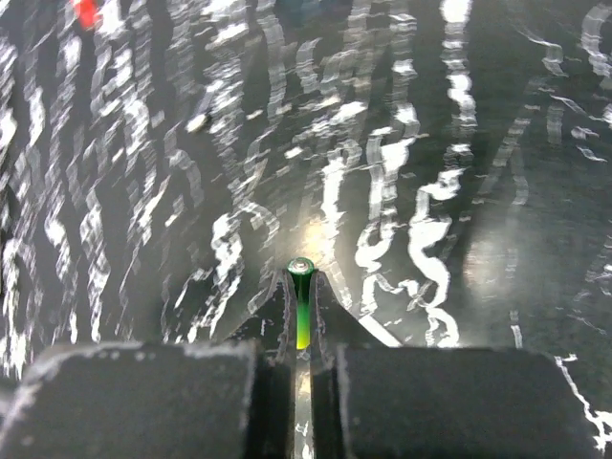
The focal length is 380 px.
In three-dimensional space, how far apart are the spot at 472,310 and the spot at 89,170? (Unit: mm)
381 mm
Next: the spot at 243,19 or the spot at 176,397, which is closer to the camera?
The spot at 176,397
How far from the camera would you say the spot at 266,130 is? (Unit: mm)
311 mm
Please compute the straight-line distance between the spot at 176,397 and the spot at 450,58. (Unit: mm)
286 mm
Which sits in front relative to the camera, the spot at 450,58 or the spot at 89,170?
The spot at 450,58
